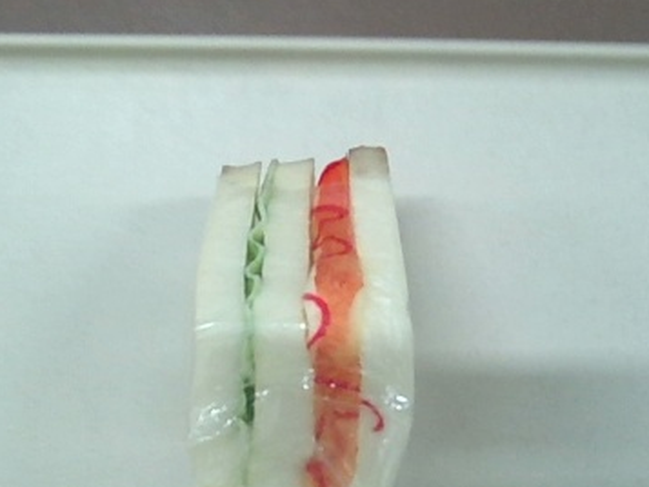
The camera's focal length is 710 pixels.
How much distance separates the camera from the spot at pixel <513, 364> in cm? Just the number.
25.1

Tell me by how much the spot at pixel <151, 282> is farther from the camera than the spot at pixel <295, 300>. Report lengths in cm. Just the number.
10.7

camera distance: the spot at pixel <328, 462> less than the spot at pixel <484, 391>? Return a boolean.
true

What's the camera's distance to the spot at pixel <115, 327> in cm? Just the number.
25.6

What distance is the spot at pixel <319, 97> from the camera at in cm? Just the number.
25.4

